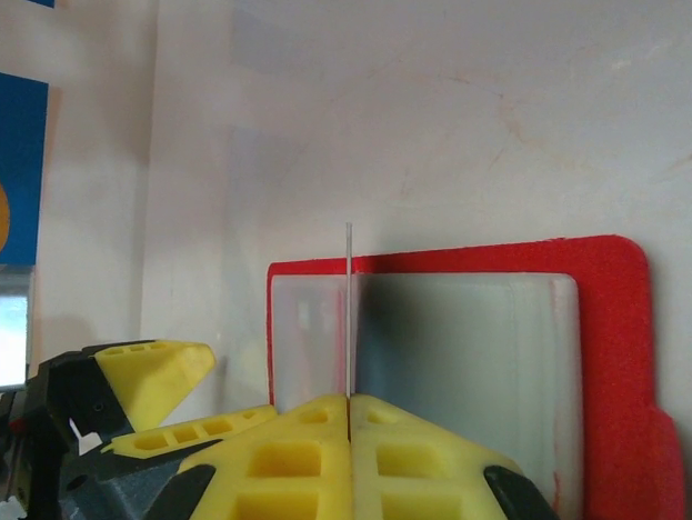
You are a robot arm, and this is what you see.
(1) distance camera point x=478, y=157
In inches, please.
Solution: 4.4 inches
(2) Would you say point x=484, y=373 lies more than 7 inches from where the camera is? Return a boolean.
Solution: False
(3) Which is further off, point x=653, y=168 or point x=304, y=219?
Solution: Point x=304, y=219
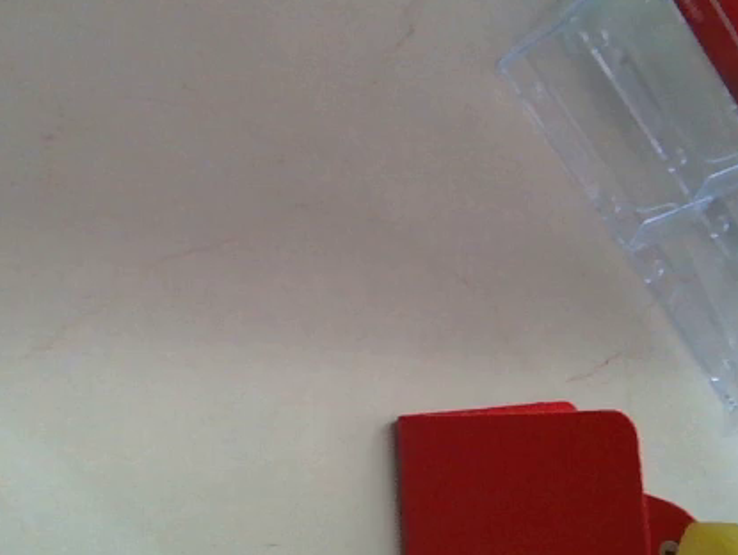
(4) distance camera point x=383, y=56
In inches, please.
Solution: 10.2 inches
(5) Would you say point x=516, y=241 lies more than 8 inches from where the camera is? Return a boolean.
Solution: True
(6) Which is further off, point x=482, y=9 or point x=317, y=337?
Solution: Point x=482, y=9
